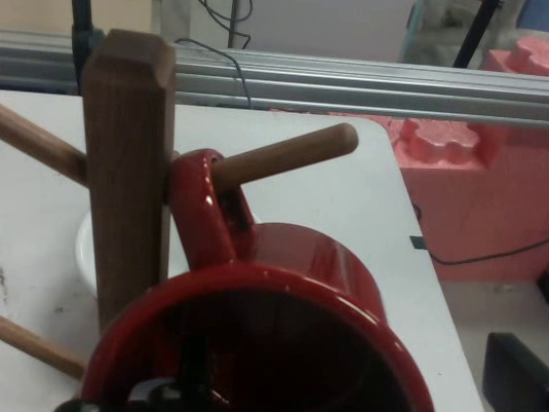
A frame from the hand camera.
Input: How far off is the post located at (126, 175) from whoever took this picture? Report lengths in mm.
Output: I'd estimate 182 millimetres.
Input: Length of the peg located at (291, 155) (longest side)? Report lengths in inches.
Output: Maybe 1.8 inches.
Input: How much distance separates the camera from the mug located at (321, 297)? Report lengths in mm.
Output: The mug located at (321, 297) sits about 165 millimetres away.
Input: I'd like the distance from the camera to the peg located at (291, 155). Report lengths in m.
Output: Close to 0.183 metres.
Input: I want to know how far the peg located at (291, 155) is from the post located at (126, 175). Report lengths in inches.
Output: Just about 1.9 inches.
